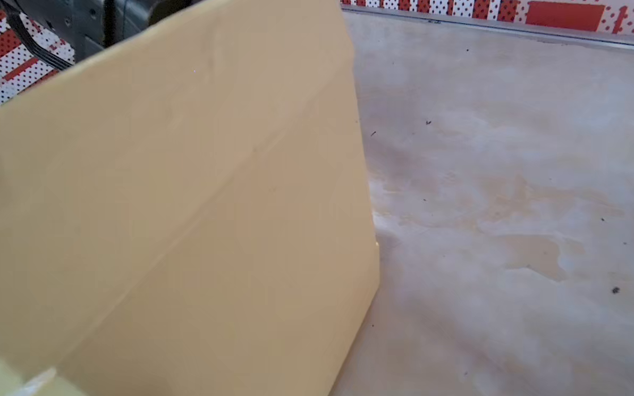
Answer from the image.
Question: How far off is point [148, 275] from whoever took this picture (centimeters)? Number only.
Answer: 8.1

Question: Work out how far point [404, 221] is from point [191, 332]. Report lengths in centimeters. Number only.
Answer: 20.0

Question: Next: depth of point [489, 112] minus depth of point [191, 332]. Report lengths in centimeters. Number only.
Answer: 22.1

Question: Is point [230, 193] more in the foreground than point [400, 302]? Return a boolean.
Answer: True

